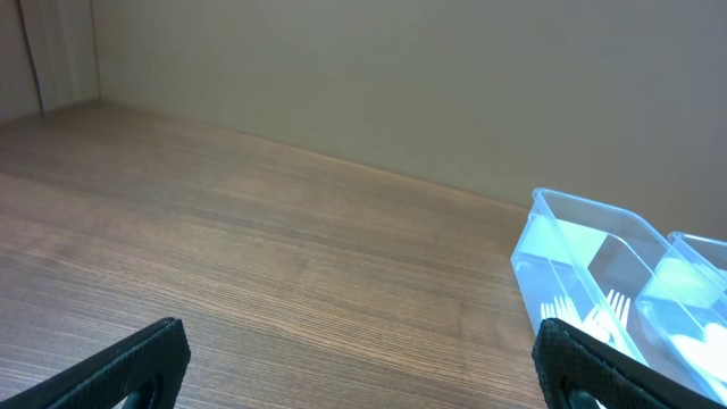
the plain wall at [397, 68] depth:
553 millimetres
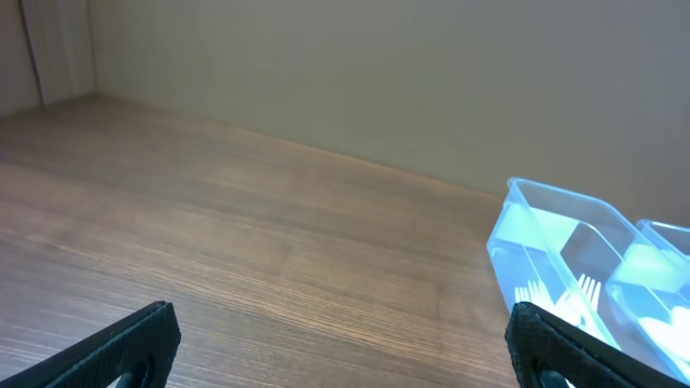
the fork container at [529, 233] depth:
344 millimetres
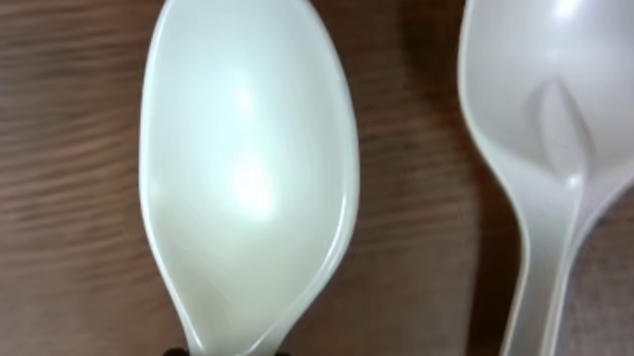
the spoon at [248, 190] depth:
90 millimetres
